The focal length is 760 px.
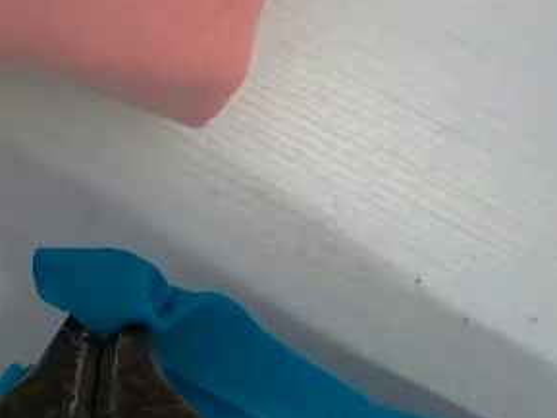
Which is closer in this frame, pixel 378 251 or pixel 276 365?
pixel 276 365

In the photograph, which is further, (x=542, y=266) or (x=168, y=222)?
(x=542, y=266)

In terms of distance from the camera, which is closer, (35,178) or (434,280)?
(35,178)

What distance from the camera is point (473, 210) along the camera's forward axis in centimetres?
22.0

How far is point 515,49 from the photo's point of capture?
21.3 centimetres

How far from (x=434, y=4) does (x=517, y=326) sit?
94 mm

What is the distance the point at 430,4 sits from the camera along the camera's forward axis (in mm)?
206

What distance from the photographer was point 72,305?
0.489 ft

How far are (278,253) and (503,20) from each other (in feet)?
0.274

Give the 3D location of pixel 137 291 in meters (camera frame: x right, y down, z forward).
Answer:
(-0.030, 0.018, 0.158)

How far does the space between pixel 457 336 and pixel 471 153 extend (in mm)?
53

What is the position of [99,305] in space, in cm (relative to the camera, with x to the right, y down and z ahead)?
(-3.6, 1.9, 14.8)

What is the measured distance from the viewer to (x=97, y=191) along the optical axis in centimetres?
19.8

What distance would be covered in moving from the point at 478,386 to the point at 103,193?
124 mm

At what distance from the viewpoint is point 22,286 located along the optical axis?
0.199 metres

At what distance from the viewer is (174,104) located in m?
0.178

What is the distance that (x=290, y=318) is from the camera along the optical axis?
8.53 inches

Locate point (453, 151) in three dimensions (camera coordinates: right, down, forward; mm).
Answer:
(46, -15, 216)

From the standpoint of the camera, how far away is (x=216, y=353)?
0.186 metres

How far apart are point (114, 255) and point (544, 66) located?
12.5 cm

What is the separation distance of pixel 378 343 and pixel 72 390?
139 millimetres
